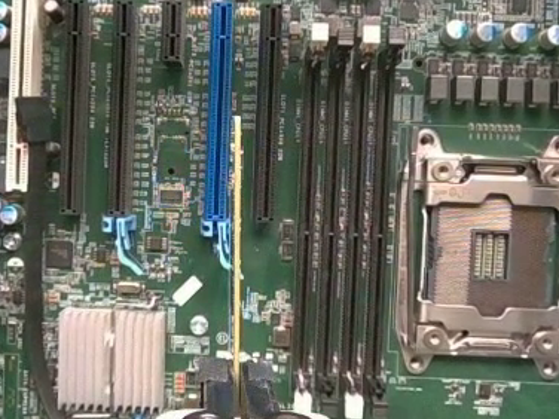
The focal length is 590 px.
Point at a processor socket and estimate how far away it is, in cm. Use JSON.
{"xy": [491, 228], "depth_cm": 24.5}
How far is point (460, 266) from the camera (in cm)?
24.6
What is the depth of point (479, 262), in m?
0.247
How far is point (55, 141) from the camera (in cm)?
25.4
